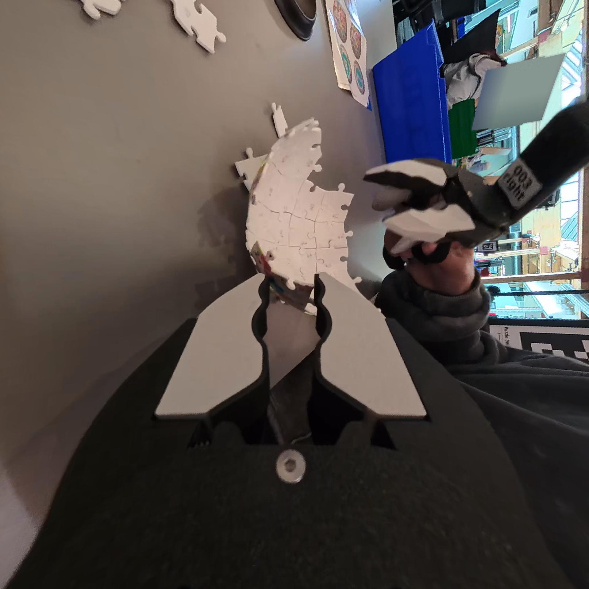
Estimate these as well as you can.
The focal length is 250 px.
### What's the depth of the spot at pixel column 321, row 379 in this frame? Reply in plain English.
Roughly 7.1 cm.

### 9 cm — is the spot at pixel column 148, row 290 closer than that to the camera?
Nope

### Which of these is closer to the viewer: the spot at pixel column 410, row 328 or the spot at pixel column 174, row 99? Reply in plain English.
Should be the spot at pixel column 174, row 99.

